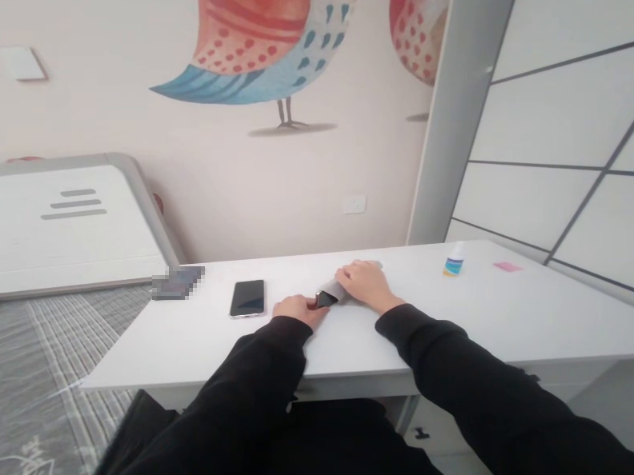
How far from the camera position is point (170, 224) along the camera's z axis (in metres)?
0.980

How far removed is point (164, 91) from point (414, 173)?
0.915 metres

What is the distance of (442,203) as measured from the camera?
39.92 inches

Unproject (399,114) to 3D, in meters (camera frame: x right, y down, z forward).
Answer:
(0.274, -0.550, 0.974)

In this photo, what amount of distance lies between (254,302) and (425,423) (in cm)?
52.7

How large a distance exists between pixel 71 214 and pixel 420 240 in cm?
128.7

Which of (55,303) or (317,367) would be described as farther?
(55,303)

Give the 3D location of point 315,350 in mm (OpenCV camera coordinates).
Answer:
(-2, 237, 379)

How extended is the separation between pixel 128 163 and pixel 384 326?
35.60 inches

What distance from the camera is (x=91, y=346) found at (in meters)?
0.577

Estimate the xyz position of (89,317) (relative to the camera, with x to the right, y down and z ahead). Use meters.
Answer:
(-0.735, 0.340, 0.708)

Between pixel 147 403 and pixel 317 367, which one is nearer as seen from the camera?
pixel 317 367

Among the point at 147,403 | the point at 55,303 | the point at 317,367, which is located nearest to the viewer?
the point at 317,367

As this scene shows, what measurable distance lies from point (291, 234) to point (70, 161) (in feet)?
2.603

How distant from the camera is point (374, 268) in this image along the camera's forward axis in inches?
19.64

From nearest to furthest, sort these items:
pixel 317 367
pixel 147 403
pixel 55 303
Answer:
pixel 317 367
pixel 147 403
pixel 55 303

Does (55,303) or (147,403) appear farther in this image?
(55,303)

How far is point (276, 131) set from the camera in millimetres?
908

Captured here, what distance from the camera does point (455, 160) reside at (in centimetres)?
92.3

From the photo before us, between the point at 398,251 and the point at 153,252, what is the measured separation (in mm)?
802

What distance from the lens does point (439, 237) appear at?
42.27 inches

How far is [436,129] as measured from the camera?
0.940 m

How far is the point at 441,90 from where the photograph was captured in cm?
89.4
